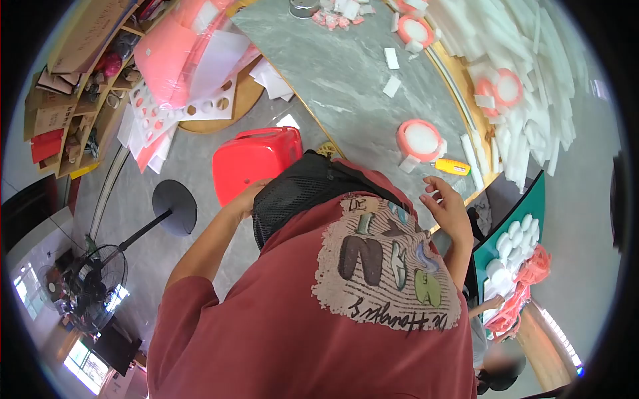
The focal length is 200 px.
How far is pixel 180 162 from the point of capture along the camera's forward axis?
1.161 m

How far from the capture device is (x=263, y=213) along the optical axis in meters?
0.293

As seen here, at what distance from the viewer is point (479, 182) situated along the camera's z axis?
47.4 centimetres

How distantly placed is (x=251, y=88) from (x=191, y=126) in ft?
1.465

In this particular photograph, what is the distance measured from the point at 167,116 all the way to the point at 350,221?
131.0cm

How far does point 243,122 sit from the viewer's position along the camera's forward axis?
109.6 cm

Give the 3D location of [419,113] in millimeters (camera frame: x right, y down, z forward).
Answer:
(265, -225, 426)

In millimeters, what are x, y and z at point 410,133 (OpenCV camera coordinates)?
(216, -155, 403)

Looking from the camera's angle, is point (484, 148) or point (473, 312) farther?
point (473, 312)

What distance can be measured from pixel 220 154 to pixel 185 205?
0.870m

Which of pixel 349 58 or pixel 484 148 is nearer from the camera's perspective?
pixel 349 58

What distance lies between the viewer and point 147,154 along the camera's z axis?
102.4 cm

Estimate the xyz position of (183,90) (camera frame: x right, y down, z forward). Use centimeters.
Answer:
(-60.7, -52.5, 69.8)

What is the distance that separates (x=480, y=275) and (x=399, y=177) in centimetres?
65.8

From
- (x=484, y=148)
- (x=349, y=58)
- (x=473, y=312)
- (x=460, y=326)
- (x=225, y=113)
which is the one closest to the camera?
(x=460, y=326)

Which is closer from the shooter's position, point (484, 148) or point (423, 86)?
point (423, 86)

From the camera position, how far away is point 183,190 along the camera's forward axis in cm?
125.1

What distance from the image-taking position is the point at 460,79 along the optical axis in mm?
397

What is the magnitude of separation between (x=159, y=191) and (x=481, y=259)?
2008mm

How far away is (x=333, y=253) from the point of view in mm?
156

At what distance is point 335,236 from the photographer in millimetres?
174

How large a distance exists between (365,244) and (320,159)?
0.185 m

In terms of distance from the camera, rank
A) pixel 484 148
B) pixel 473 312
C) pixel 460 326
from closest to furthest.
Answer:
1. pixel 460 326
2. pixel 484 148
3. pixel 473 312
